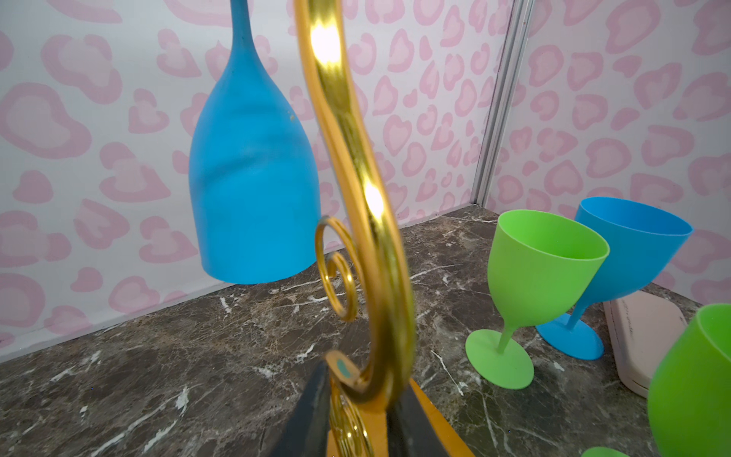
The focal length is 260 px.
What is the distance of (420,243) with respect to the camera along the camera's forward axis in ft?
1.719

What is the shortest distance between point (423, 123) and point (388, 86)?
0.118m

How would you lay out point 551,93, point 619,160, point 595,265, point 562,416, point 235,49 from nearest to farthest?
1. point 235,49
2. point 595,265
3. point 562,416
4. point 619,160
5. point 551,93

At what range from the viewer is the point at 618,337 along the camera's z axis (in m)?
0.313

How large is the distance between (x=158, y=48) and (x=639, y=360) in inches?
25.25

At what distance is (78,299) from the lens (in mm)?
356

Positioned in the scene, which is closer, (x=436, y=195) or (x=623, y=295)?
(x=623, y=295)

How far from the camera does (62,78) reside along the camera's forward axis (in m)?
0.277

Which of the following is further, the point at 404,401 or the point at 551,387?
the point at 551,387

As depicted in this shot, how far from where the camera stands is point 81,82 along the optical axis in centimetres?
28.5

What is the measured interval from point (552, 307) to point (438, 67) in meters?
0.468

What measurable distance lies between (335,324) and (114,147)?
0.351 m

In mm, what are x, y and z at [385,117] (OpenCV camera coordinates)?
(58, -201, 498)

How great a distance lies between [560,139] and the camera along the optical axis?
0.557 m

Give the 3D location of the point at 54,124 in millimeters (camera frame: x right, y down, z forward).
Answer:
(-337, -109, 286)

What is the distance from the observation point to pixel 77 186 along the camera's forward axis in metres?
0.314

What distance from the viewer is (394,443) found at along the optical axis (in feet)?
0.231

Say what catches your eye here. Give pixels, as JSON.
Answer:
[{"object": "rack", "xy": [343, 130]}]
